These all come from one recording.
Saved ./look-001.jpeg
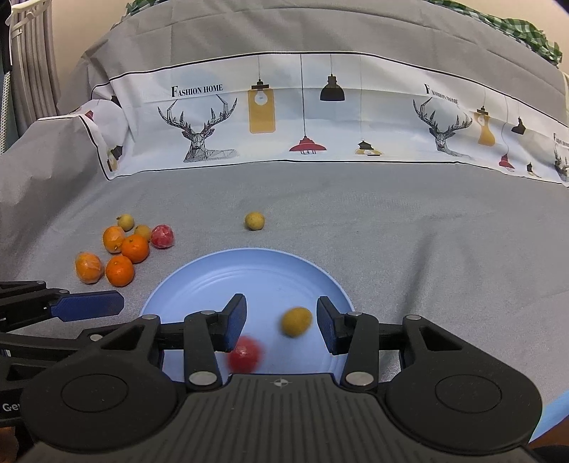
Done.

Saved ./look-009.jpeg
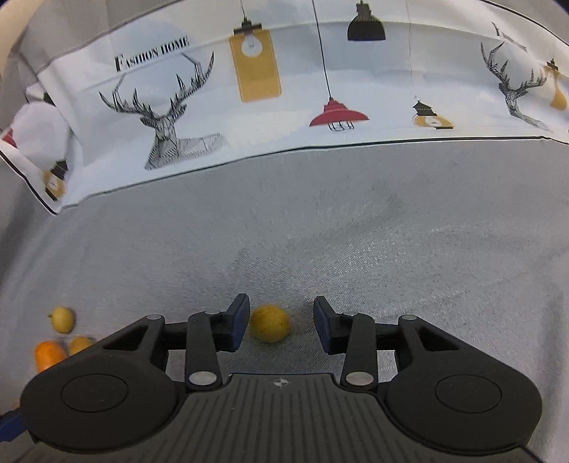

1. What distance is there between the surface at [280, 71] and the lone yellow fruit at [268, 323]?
33.8 cm.
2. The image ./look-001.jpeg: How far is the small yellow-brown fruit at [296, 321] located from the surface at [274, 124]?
49.7 cm.
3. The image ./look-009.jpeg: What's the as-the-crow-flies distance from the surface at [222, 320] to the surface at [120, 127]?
40.2 cm.
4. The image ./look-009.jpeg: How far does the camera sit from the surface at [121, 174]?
33.6 cm.
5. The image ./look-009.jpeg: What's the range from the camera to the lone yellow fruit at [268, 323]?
16.5 cm.
